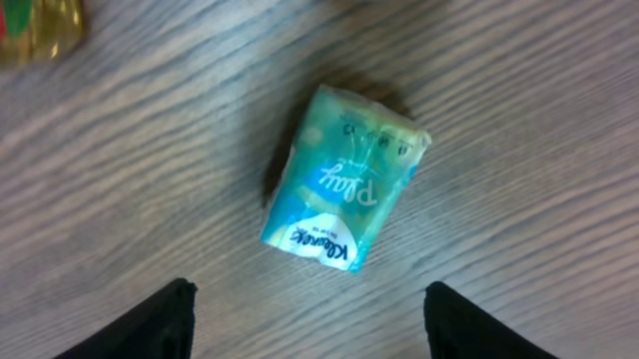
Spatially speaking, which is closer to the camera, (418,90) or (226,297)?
(418,90)

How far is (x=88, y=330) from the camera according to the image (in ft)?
0.66

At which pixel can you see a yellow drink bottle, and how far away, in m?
(40, 24), 0.131 m

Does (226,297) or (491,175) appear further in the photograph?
(226,297)

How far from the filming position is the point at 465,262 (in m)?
0.19

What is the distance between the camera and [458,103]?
0.491 feet

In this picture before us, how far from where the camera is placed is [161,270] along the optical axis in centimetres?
18.5

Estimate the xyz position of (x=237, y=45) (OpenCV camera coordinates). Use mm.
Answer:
(-34, -57, 138)

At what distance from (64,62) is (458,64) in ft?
0.57

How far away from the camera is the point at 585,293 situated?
0.645ft

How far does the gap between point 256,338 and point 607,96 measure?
0.760ft

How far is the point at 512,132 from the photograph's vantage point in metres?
0.16

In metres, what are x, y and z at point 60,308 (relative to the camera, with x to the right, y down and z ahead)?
(-0.156, 0.080, 0.195)

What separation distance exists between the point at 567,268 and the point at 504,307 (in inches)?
1.68

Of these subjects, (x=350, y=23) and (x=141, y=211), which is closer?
(x=350, y=23)

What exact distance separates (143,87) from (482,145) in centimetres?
16.2

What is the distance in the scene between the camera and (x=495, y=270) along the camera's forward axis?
0.19 meters

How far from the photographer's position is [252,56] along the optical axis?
0.14 metres

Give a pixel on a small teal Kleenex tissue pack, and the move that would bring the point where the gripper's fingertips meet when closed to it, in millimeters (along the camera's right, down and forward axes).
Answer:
[344,189], offset (12, -30, 40)
